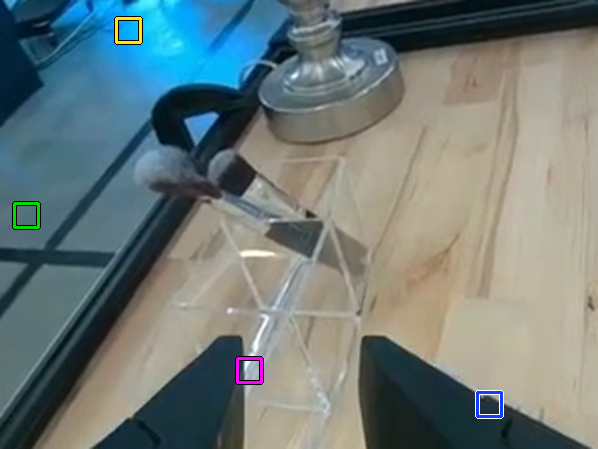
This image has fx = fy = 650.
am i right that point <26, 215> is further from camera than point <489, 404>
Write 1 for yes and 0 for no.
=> 1
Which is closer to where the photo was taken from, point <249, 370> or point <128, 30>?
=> point <249, 370>
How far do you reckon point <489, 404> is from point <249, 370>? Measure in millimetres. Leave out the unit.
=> 316
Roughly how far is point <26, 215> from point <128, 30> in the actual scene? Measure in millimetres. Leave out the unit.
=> 1858
